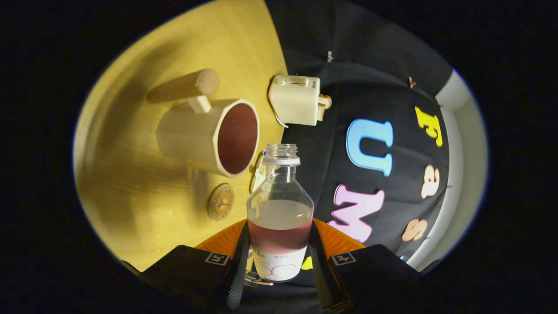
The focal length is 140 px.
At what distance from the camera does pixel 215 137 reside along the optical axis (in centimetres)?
9.8

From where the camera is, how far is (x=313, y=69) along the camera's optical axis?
74.6cm

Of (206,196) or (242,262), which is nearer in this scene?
(242,262)

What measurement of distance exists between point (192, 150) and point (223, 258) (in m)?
0.103

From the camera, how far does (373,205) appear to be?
60.1 cm

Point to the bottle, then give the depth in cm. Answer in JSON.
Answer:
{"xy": [280, 218], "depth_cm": 9.9}

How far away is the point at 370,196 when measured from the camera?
24.08 inches

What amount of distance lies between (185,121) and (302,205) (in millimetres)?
132

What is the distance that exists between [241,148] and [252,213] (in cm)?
9.1

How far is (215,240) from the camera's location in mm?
88

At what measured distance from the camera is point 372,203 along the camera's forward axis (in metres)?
0.603

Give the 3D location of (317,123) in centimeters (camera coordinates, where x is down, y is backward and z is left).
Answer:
(-23.4, -70.7, -17.5)

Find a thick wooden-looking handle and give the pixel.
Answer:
(185, 87)

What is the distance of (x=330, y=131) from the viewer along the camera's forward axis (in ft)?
2.263

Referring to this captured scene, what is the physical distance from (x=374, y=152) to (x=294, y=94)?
546 mm

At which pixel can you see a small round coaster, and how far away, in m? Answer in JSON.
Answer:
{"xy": [221, 202], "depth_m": 0.249}

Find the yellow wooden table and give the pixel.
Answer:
(130, 192)

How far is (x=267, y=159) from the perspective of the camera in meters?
0.107

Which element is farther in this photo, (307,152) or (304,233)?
(307,152)

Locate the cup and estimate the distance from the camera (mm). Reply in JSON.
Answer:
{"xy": [205, 137], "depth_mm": 99}

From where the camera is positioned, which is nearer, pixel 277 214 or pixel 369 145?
pixel 277 214

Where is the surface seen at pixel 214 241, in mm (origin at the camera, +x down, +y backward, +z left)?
(72, -87, 55)
